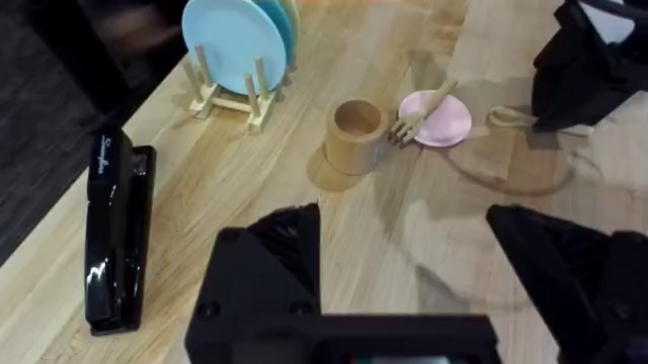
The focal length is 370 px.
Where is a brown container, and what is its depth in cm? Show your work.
Location: (356, 122)
Edges: (352, 174), (359, 99)
Apparent span = √((359 - 352)² + (174 - 99)²) = 75 px
Real span ≈ 7.5 cm
Distance from the camera = focal length · real span / apparent span = 370 · 7.5 / 75 = 37.0 cm
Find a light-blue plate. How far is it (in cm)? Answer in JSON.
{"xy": [228, 25], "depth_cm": 36.4}
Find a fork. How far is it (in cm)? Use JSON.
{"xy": [406, 127], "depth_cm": 39.0}
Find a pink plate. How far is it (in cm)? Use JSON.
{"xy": [443, 131], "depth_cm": 40.2}
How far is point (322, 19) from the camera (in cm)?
50.7
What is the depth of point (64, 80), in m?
1.519
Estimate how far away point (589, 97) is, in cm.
32.7
